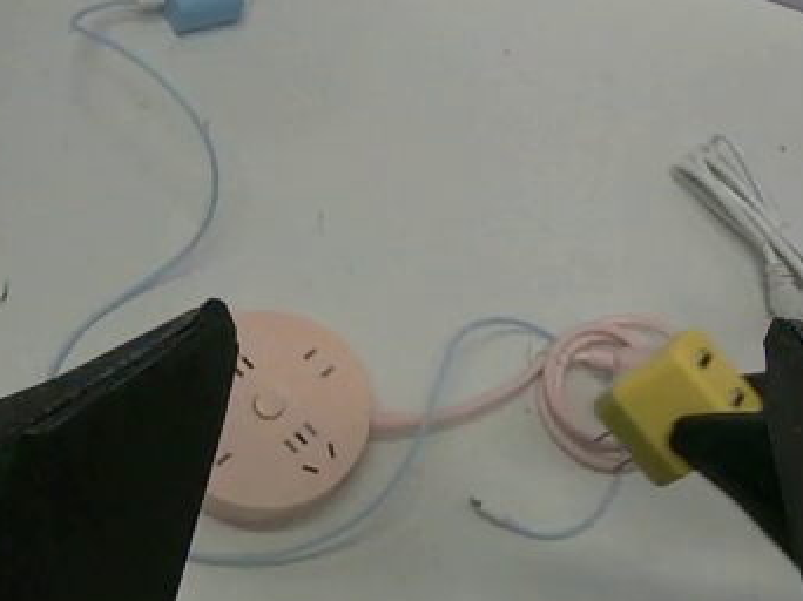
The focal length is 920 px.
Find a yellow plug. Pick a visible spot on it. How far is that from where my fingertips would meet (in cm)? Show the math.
Where the fingertips would meet: at (497, 333), depth ≈ 14.9 cm
Yellow plug: at (686, 381), depth ≈ 31.7 cm
Forward = object depth - fingertip depth = 31.7 - 14.9 = 16.8 cm
Right of the fingertips ≈ 5.8 cm
Down from the fingertips ≈ 3.7 cm
Straight-line distance = √(forward² + right² + down²) = √(16.8² + 5.8² + 3.7²) = 18.2 cm
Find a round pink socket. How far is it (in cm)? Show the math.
Pixel: (294, 435)
Edges: (278, 521), (309, 319)
Span in the image = √((309 - 278)² + (521 - 319)²) = 204 px
True span ≈ 9.9 cm
Depth = focal length · true span / span in the image = 920 · 9.9 / 204 = 44.6 cm
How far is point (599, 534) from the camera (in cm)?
51.0
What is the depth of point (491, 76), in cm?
65.2
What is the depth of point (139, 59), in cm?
54.3
